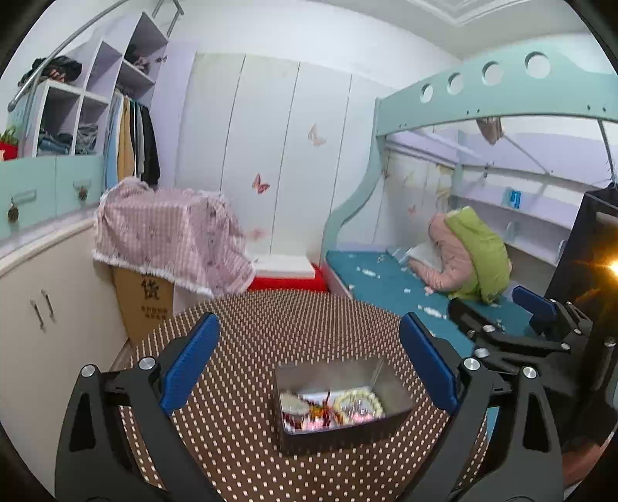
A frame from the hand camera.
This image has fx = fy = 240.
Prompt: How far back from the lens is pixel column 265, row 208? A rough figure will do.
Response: approx. 160 centimeters

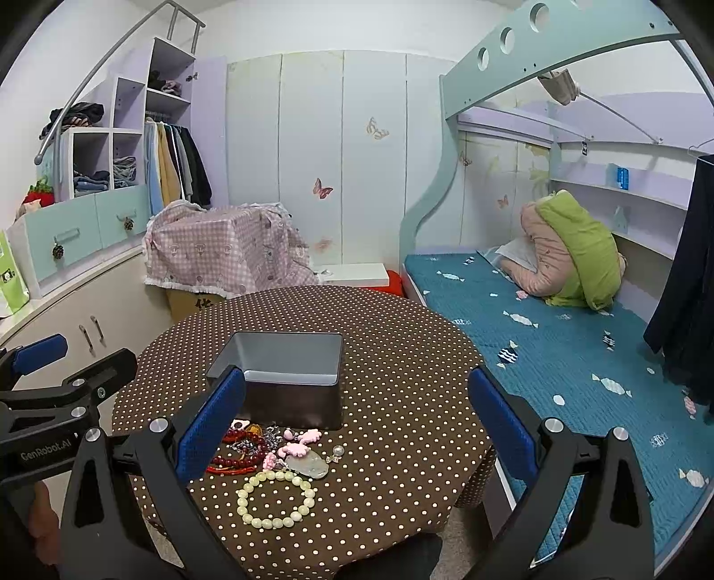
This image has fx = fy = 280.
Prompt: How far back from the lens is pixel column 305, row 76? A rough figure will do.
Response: approx. 130 centimeters

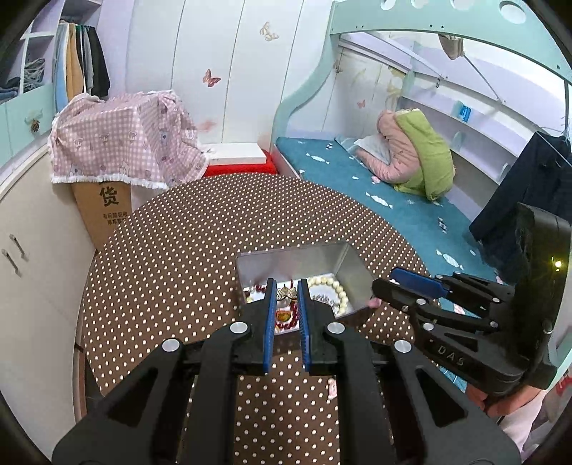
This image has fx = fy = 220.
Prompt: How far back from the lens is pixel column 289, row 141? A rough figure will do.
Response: approx. 153 centimeters

